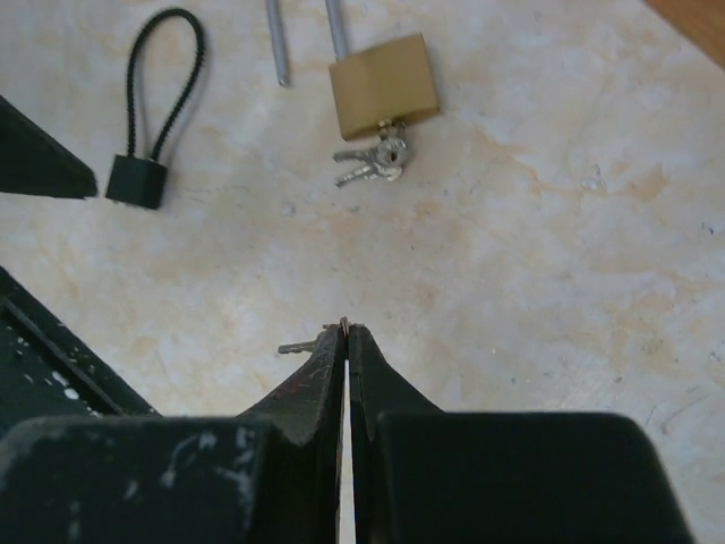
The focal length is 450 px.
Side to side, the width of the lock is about 5.6 cm.
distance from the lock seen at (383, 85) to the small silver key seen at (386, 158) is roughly 3.9 cm
